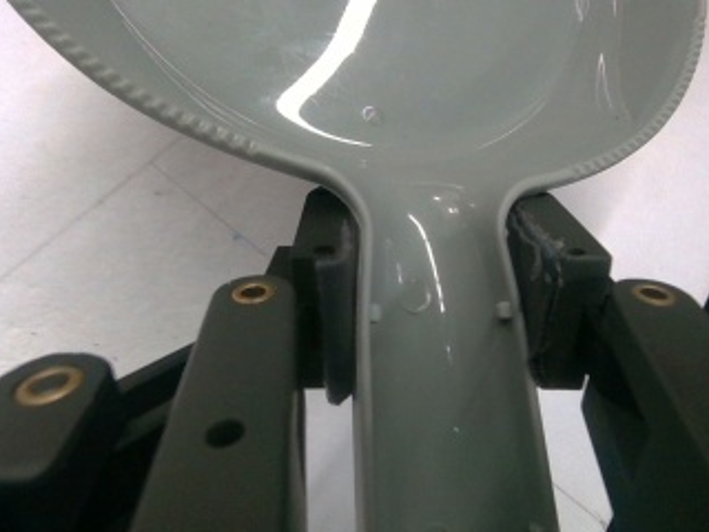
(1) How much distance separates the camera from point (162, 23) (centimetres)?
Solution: about 10.4 centimetres
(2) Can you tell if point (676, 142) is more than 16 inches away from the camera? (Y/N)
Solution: N
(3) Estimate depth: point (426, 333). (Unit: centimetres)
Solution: about 8.2 centimetres
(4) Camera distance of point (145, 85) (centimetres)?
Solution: about 8.1 centimetres
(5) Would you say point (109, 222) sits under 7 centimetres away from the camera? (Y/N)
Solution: N
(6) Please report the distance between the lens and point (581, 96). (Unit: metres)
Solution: about 0.112 metres
